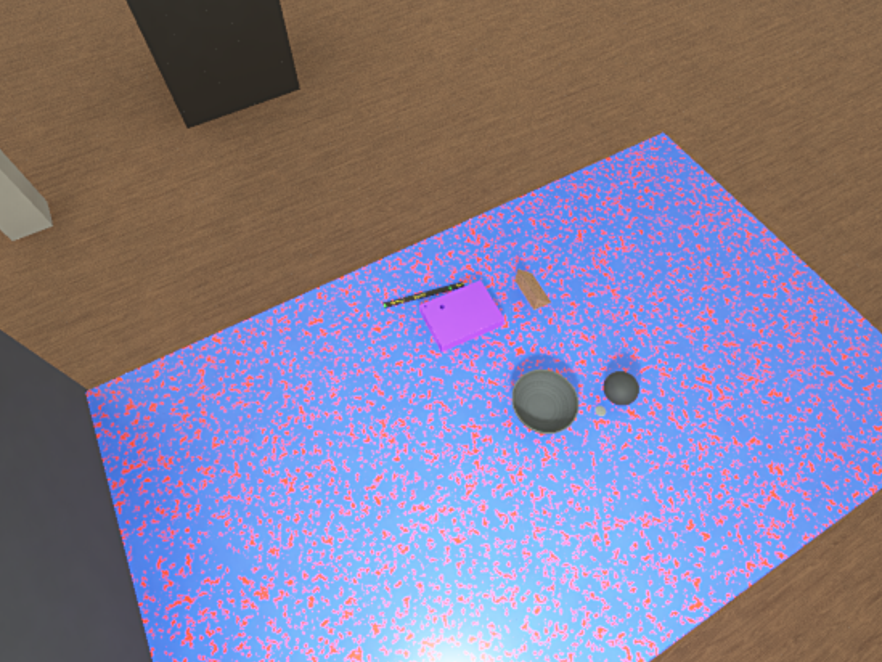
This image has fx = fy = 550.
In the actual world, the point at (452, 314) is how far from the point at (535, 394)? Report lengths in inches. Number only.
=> 9
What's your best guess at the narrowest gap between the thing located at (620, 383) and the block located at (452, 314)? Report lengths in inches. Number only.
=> 9
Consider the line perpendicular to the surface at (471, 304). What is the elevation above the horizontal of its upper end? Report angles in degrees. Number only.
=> 90
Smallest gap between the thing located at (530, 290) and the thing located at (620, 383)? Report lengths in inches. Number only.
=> 8
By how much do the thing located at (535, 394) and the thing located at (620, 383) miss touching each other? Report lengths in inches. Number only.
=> 2
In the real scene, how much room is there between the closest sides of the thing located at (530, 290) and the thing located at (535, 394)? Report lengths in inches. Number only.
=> 6
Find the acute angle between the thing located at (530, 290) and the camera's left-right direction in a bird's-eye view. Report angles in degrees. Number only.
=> 64
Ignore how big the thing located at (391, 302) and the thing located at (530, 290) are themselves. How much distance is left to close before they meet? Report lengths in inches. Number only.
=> 4
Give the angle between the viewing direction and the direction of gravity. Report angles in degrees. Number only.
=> 27
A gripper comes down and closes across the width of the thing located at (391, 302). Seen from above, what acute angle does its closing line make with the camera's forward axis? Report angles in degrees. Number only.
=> 18
